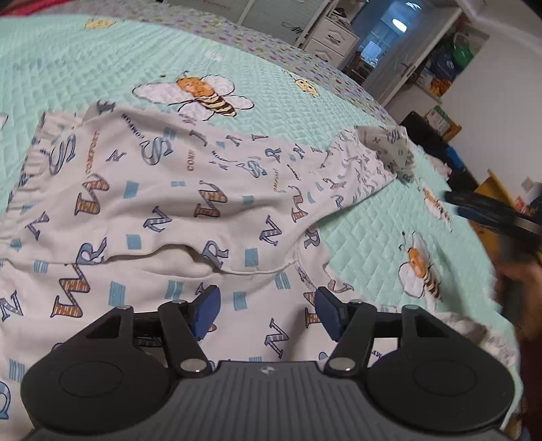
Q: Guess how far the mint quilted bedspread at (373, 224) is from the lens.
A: 30.4 centimeters
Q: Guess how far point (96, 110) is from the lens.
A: 16.5 centimeters
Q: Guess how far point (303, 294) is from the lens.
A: 16.9 centimeters
